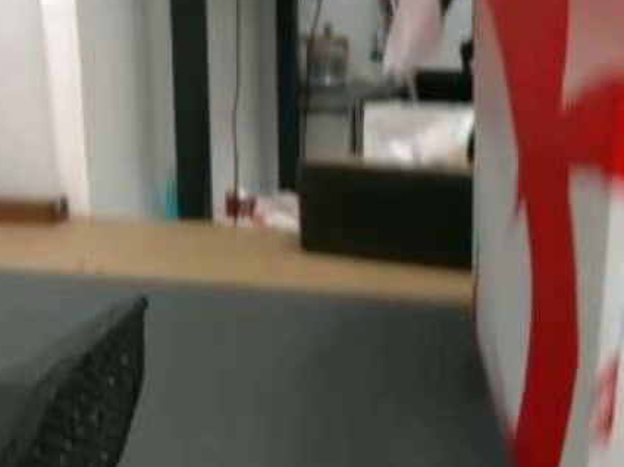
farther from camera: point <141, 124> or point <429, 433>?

point <141, 124>

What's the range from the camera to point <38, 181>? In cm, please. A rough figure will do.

94

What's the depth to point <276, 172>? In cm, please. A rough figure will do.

157

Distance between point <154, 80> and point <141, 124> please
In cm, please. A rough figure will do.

6

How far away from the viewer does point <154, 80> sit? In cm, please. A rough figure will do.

114

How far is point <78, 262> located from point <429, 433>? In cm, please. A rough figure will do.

47

